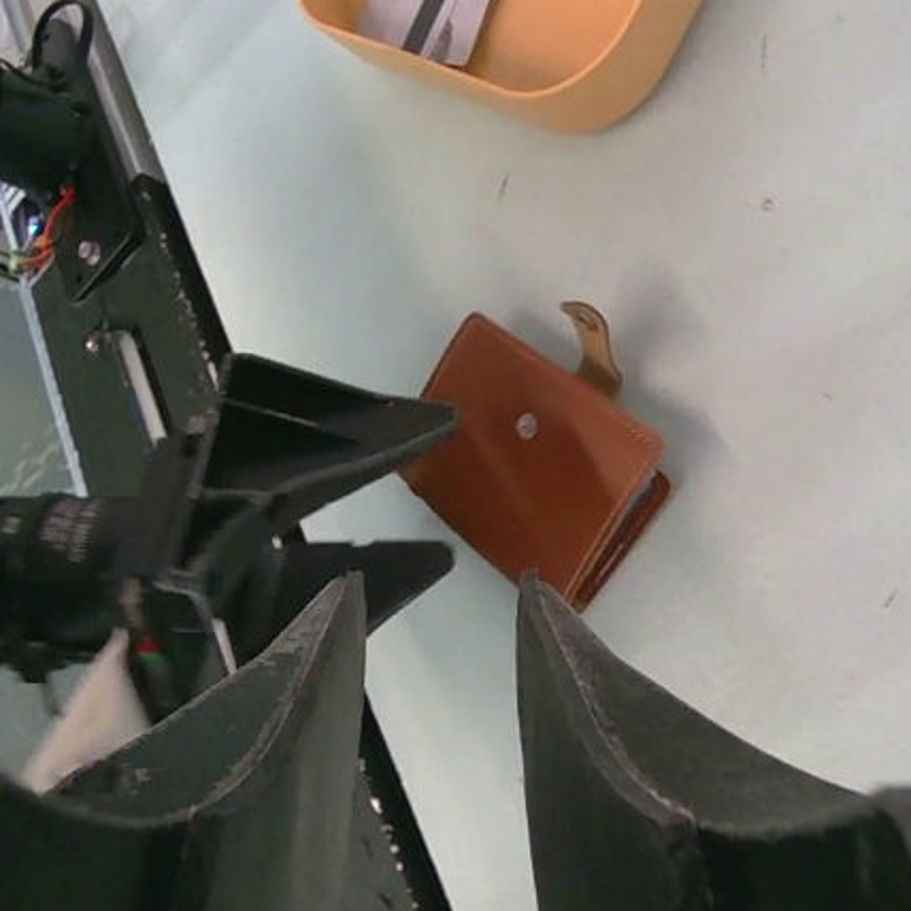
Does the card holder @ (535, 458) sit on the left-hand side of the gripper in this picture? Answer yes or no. No.
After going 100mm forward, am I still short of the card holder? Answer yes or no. Yes.
